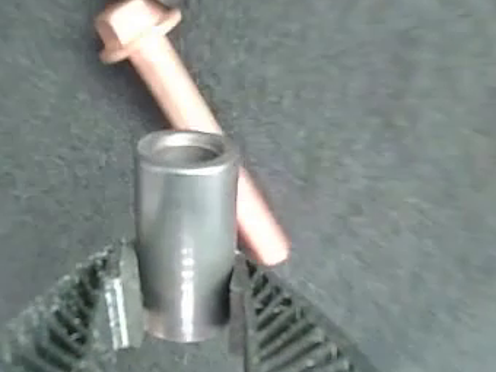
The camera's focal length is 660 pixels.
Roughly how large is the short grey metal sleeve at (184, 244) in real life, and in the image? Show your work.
Actual span ≈ 4.0 cm
Edges: (182, 340), (188, 132)
Span in pixels = √((188 - 182)² + (340 - 132)²) = 208 px
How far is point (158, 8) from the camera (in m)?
0.161
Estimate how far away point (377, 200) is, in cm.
18.5
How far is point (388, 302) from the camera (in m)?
0.195
